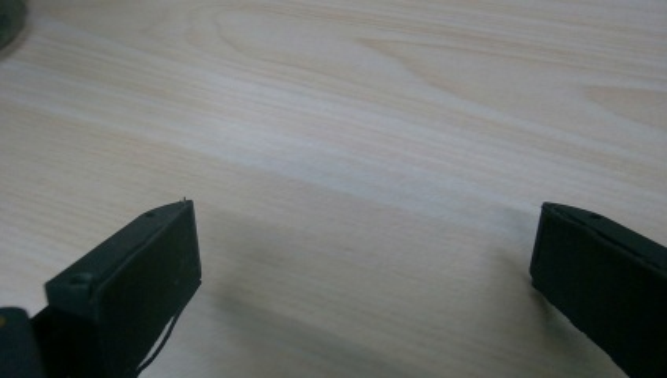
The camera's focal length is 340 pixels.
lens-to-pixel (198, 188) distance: 4.8 in
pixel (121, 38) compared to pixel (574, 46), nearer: Pixel (574, 46)
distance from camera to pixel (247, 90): 5.5 in
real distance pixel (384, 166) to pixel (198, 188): 2.6 in
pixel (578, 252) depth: 2.8 in
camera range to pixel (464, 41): 5.7 in
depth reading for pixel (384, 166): 4.7 in
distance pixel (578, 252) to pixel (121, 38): 7.6 in
